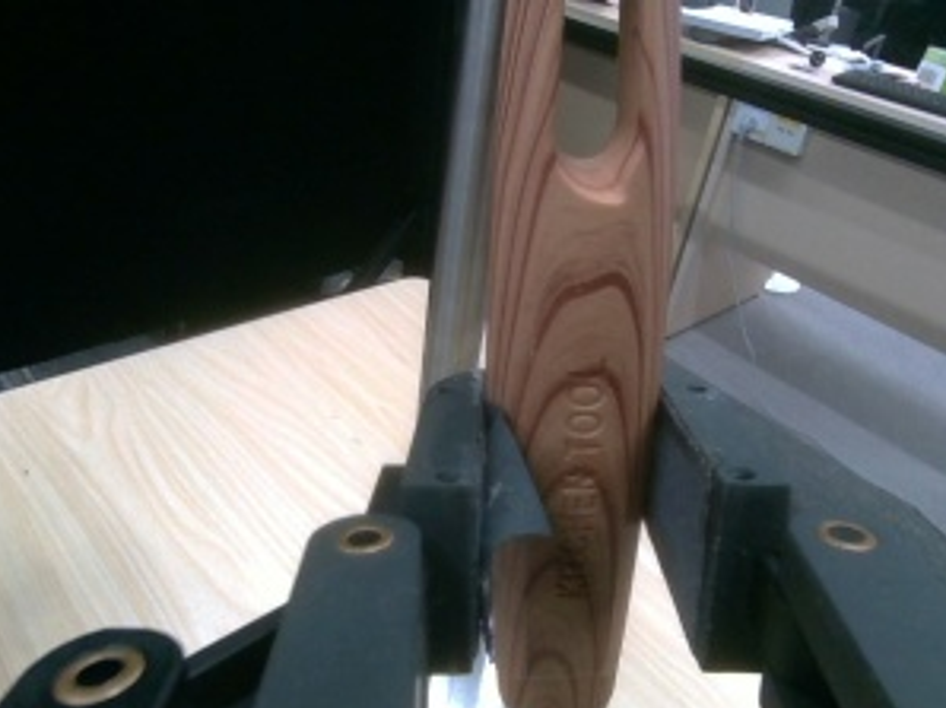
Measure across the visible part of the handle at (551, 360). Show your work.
Actual size ≈ 2.3 cm
Endpoints: (489, 358), (660, 365)
Size in the image = √((660 - 489)² + (365 - 358)²) = 171 px
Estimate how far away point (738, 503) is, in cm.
7.3
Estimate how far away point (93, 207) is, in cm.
108.3
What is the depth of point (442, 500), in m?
0.074
